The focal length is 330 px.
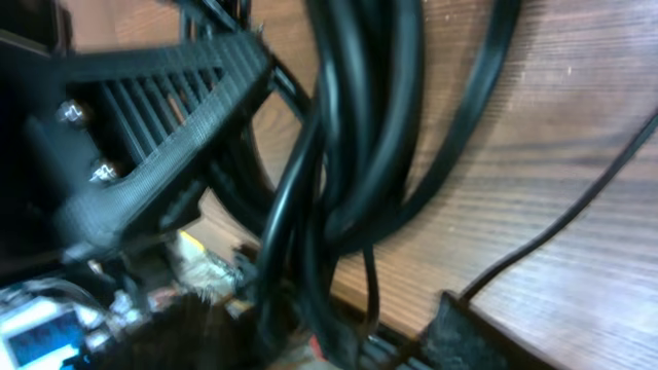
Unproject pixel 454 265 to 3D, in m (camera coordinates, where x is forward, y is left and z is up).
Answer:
(0.258, -0.100, -0.064)

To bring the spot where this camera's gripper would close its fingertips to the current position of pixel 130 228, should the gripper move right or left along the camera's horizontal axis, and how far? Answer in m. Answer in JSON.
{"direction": "left", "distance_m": 0.060}

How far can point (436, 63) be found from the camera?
228mm

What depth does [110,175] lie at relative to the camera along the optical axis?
100 millimetres

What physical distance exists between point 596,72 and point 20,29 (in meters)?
0.260

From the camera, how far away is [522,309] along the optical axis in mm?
229

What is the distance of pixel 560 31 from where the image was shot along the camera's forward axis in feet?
0.577

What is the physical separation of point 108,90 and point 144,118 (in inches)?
0.54

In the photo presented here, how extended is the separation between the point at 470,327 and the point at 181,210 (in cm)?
11.0

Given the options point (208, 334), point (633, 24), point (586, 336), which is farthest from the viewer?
point (586, 336)

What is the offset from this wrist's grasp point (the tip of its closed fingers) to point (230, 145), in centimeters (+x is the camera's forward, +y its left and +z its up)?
(2.2, 3.3, 4.8)

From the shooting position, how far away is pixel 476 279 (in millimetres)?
248

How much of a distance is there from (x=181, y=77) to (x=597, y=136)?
0.669 feet

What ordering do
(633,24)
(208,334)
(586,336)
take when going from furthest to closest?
(586,336) → (633,24) → (208,334)

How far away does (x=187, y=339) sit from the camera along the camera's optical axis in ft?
0.258

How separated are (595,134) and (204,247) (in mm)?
619

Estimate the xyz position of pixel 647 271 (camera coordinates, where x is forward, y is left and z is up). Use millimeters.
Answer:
(176, -171, -47)

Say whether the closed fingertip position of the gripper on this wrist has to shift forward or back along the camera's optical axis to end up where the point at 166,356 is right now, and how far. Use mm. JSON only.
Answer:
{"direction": "back", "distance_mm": 26}

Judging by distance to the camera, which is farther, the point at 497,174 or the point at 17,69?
the point at 497,174

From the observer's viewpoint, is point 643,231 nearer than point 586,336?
Yes

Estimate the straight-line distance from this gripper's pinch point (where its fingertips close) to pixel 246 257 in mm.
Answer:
409

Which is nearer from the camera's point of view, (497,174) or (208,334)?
(208,334)

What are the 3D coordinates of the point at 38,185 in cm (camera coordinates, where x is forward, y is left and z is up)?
(10.0, 8.7, -0.1)

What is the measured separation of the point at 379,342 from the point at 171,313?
28.8 centimetres

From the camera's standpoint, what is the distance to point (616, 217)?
0.590 ft

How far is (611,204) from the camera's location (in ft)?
0.590

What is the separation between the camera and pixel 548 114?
0.189 m
